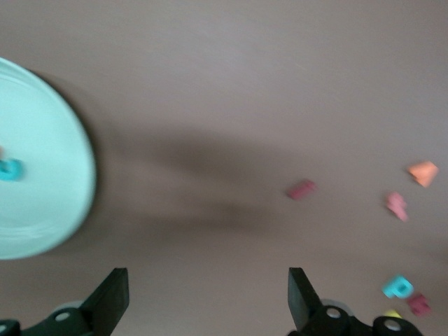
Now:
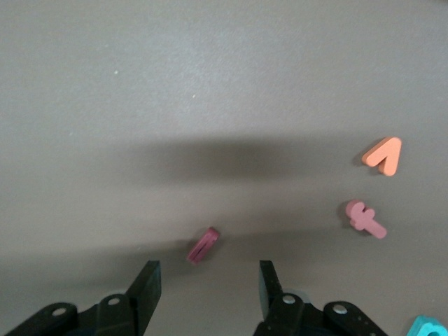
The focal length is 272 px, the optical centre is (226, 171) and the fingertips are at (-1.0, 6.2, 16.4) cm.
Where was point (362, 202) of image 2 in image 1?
[399, 194]
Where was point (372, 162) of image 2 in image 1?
[413, 173]
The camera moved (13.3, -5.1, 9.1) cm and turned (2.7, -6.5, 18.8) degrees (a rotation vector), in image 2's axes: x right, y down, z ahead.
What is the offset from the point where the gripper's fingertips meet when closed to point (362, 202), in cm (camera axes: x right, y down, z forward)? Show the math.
Same point in image 1: (399, 194)
Lens distortion: small
Corrected for the turn = (399, 194) rotated by (-2.7, 6.5, -18.8) degrees = (446, 142)
Disparity in x = 446 - 362 = 84 px
Pixels from centre = 446 - 226 = 220 px
Depth = (focal length * move right - pixels from centre * move ahead) / disparity = (272 * 13.3 - 220 * 9.1) / 84 = (3617.6 - 2002) / 84 = 1615.6 / 84 = 19.2 cm
Right of the camera = (x - centre x) * depth / focal length = (362 - 226) * 19.2 / 272 = 9.6 cm
Down from the camera = (y - centre y) * depth / focal length = (202 - 171) * 19.2 / 272 = 2.2 cm
Offset = (right, down, depth) - fingertips = (9.6, 2.2, 19.2) - (-1.0, 6.2, 16.4) = (10.6, -4.0, 2.8) cm
If I closed now, would that point be between the fingertips? no
